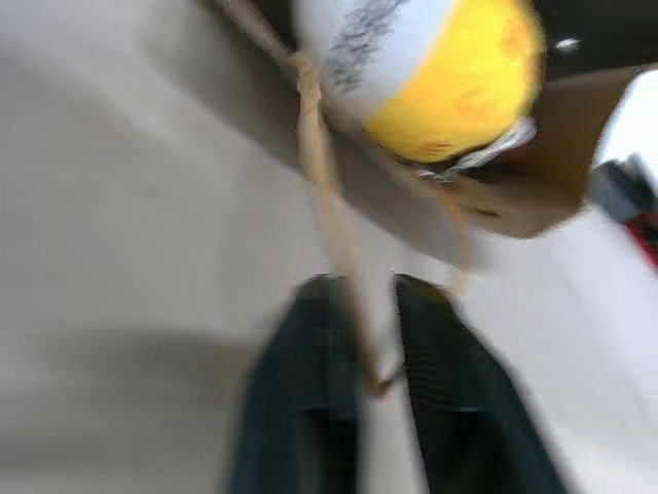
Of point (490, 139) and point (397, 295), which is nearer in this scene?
point (397, 295)

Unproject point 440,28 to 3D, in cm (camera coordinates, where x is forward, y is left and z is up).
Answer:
(11.5, -3.3, 6.3)

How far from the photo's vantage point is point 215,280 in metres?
0.113

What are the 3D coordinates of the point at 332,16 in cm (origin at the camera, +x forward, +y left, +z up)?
(11.9, -0.2, 6.8)

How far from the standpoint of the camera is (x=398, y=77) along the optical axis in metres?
0.121

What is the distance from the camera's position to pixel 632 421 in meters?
0.215

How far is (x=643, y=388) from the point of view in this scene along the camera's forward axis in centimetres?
24.6

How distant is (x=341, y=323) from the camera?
75 millimetres

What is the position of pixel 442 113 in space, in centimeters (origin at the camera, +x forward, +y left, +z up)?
(12.9, -3.8, 4.3)

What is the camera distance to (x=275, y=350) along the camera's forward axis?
69mm

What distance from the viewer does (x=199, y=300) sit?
10.6cm

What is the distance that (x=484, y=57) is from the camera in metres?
0.122

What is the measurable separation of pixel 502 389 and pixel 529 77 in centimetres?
11.4

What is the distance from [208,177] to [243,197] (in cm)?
1.3

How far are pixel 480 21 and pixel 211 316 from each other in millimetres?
113

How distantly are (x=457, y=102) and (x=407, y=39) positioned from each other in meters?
0.025

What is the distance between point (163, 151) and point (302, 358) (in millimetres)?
92

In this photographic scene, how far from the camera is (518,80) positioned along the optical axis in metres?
0.132

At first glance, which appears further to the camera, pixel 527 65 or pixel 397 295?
pixel 527 65
